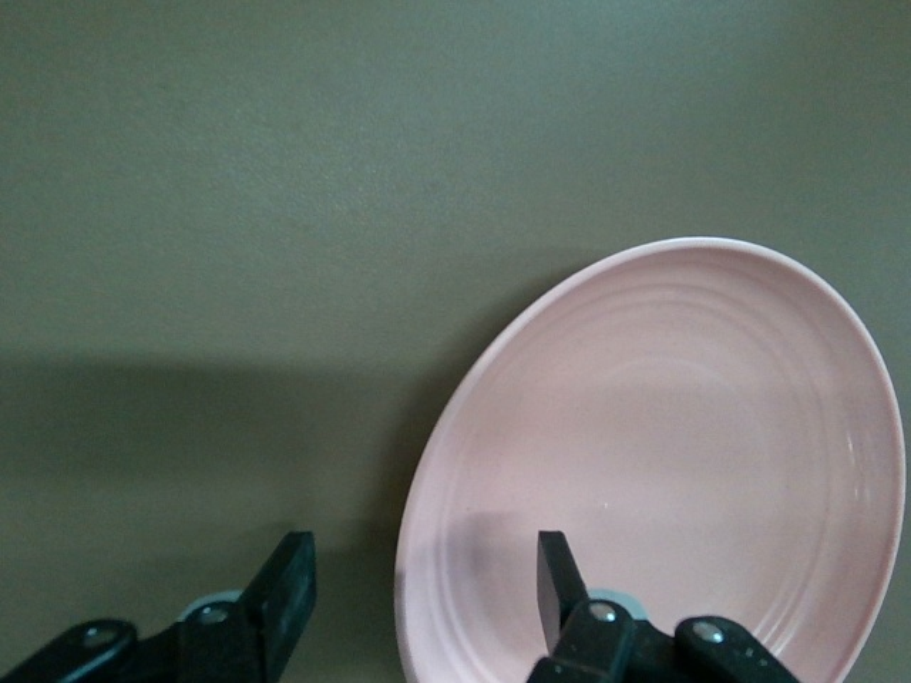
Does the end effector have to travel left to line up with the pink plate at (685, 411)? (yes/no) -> no
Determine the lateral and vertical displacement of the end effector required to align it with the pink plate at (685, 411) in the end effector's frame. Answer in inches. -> 3.6 to the right, then 1.4 up
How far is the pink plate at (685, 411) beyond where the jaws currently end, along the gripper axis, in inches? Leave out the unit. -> 1.6
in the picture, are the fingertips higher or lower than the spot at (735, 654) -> higher
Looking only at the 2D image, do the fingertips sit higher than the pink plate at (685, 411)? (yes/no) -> no
